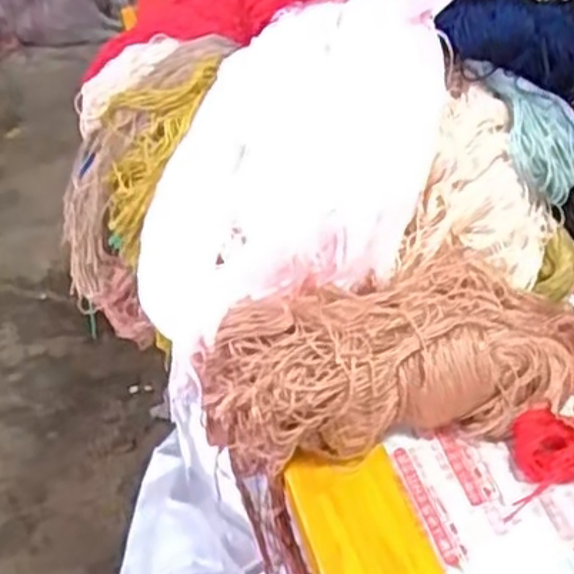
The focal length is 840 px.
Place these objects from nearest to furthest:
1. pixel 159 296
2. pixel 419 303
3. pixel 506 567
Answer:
pixel 506 567 < pixel 419 303 < pixel 159 296

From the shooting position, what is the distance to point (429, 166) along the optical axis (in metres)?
0.544

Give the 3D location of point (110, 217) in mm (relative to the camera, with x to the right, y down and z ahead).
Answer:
(-134, -53, 649)

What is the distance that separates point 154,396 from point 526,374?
1016mm

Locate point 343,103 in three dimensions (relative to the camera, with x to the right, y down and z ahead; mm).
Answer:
(37, -121, 549)

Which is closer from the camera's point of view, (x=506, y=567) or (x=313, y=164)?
(x=506, y=567)

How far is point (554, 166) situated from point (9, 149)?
6.016 feet

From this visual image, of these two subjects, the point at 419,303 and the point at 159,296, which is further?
the point at 159,296

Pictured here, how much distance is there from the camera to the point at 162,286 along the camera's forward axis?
1.941 ft

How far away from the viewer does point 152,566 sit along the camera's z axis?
962 millimetres

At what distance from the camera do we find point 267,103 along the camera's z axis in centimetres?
54.8

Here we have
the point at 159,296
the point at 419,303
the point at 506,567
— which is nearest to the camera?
the point at 506,567

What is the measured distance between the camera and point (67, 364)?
1.512m

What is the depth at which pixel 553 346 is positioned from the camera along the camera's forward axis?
20.46 inches

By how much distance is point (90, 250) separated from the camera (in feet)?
2.224

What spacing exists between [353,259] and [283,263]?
4.7 cm

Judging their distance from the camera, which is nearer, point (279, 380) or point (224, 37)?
point (279, 380)

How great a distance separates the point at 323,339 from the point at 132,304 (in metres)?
0.264

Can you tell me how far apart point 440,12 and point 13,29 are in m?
2.184

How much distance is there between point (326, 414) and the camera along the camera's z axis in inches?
19.04

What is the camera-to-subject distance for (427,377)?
506 millimetres

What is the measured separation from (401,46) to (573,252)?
0.181 metres

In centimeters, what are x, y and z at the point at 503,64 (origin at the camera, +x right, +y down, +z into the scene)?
(14.5, -14.9, 55.3)
